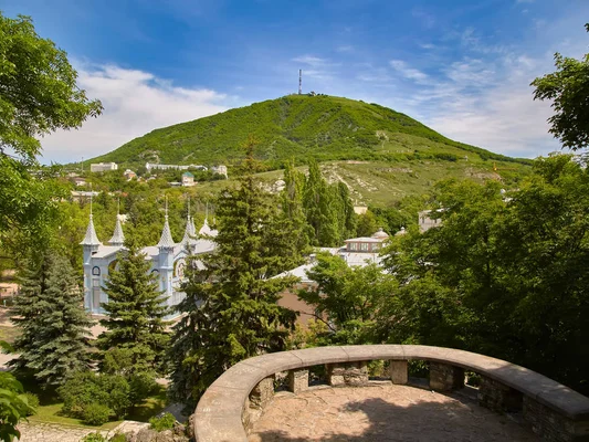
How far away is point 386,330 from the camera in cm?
1305

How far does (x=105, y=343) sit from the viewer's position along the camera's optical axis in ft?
63.0

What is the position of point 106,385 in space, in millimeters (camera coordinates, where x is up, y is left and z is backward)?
(-6248, 7146, -16932)

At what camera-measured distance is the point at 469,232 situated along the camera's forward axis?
39.1 feet

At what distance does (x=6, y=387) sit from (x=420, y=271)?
40.5 feet

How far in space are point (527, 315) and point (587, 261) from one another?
1.35 meters

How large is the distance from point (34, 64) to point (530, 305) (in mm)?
9778

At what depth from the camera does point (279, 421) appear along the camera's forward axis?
5472mm

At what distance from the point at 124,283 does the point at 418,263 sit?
1288 cm

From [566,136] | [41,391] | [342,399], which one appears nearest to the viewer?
[342,399]

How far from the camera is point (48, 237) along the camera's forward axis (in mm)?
8776

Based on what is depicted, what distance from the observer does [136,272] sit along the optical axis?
19.6m

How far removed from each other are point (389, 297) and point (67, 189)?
30.3 feet

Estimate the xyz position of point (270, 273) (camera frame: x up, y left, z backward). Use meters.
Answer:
(-1.70, 0.78, -14.31)

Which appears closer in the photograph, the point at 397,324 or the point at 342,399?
the point at 342,399

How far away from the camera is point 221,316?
13679 millimetres

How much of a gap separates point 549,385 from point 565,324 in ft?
10.3

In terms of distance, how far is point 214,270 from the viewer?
1410cm

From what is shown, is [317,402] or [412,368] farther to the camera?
[412,368]

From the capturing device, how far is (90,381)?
17383 millimetres

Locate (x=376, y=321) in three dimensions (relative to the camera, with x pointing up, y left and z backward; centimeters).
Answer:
(-333, -272, -1464)

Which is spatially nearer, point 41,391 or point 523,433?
point 523,433

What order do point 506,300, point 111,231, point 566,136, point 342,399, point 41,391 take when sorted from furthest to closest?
1. point 111,231
2. point 41,391
3. point 506,300
4. point 566,136
5. point 342,399
